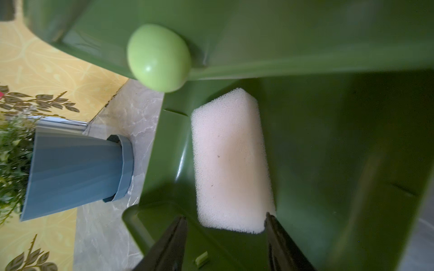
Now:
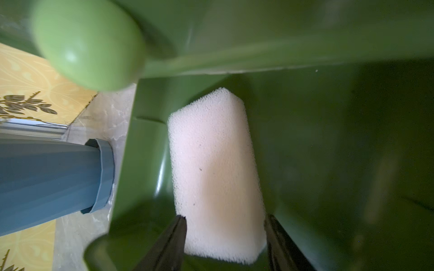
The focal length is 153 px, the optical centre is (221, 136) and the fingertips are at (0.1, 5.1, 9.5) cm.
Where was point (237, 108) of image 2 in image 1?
[251, 106]
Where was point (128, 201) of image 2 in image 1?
[155, 181]
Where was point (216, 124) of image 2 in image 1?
[233, 118]
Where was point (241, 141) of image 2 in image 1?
[253, 133]
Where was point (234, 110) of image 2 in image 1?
[248, 107]
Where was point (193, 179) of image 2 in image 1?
[211, 164]
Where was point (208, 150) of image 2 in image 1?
[225, 140]
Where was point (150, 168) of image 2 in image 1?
[173, 155]
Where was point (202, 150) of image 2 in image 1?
[220, 141]
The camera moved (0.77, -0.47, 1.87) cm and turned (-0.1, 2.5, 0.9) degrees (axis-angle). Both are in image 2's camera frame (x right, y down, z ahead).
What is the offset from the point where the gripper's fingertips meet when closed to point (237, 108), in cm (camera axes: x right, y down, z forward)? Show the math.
Same point in image 1: (251, 106)
Lens distortion: small
Without the rotation = (251, 106) rotated by (0.1, -2.5, -0.9) degrees = (244, 106)
Shift in x = 244 − 237 = 7 px, too small to triangulate
Depth ≈ 12.4 cm
Right of the camera ≈ 1.3 cm
Down from the camera ≈ -2.1 cm
From the fingertips = (right, down, depth) − fingertips = (1.3, -2.1, 12.4) − (0.1, 5.1, 9.5) = (1.2, -7.2, 2.9) cm
If I closed now, would that point be between the fingertips? no
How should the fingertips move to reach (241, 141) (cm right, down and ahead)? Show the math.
Same point in image 1: (253, 133)
Lens distortion: small
Without the rotation = (253, 133) rotated by (0.1, -2.5, -0.9) degrees = (246, 132)
Shift in y = 132 − 141 = -9 px, too small to triangulate
Depth ≈ 11.9 cm
Right of the camera = (x − centre x) × depth ÷ focal length = (241 − 221) × 11.9 ÷ 153 = 1.6 cm
Down from the camera = (y − centre y) × depth ÷ focal length = (141 − 136) × 11.9 ÷ 153 = 0.4 cm
From the fingertips = (right, down, depth) − fingertips = (1.6, 0.4, 11.9) − (0.1, 5.1, 9.5) = (1.5, -4.7, 2.4) cm
If I closed now, would that point be between the fingertips? no
